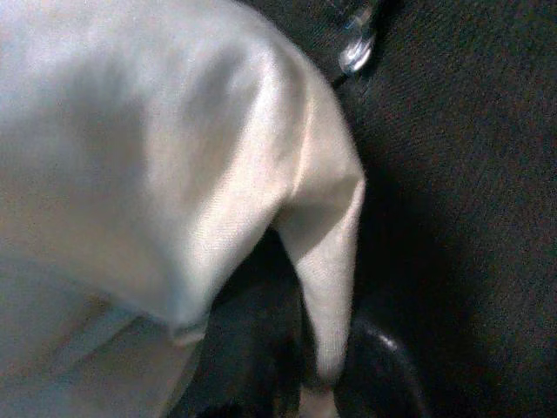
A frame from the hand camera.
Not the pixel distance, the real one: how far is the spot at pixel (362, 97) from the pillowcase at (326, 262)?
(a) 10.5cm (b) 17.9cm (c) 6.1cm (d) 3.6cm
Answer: d
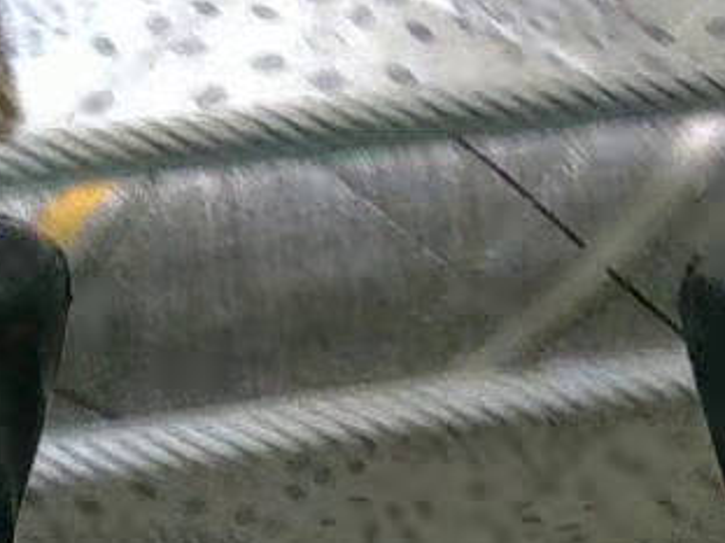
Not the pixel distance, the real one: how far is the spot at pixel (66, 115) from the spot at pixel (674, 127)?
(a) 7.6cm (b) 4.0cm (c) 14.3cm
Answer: c
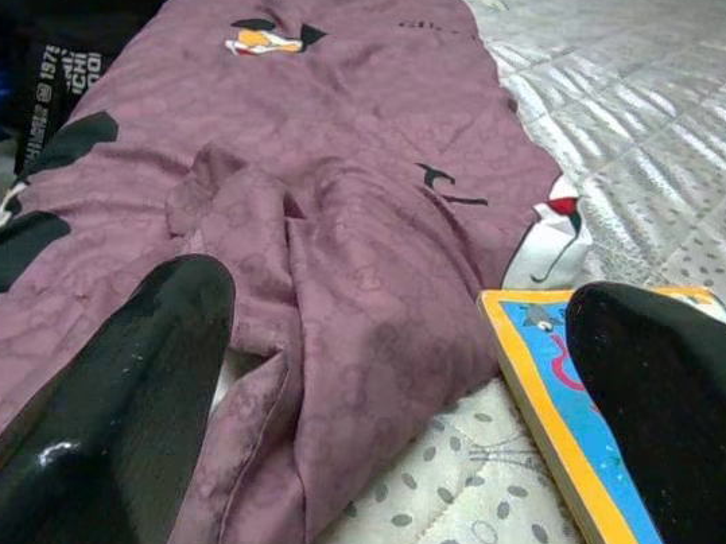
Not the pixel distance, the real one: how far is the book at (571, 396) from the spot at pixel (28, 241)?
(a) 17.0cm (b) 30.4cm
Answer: b
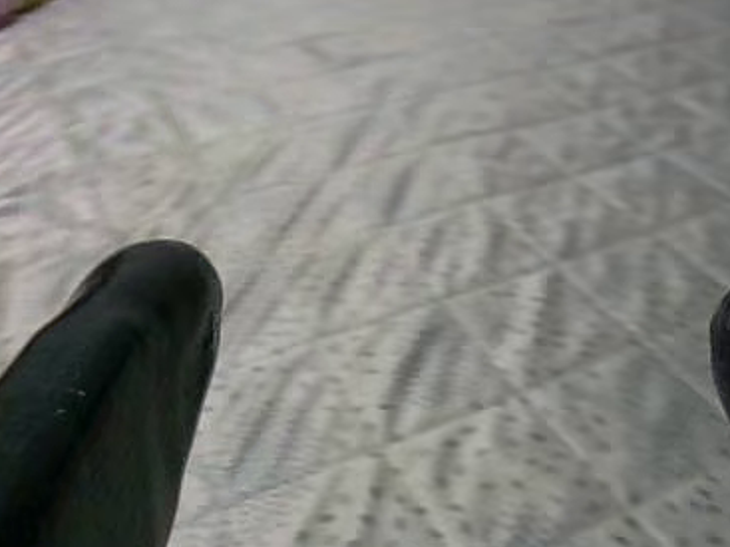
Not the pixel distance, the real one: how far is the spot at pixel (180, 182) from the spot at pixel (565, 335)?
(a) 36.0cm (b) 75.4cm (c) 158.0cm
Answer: a
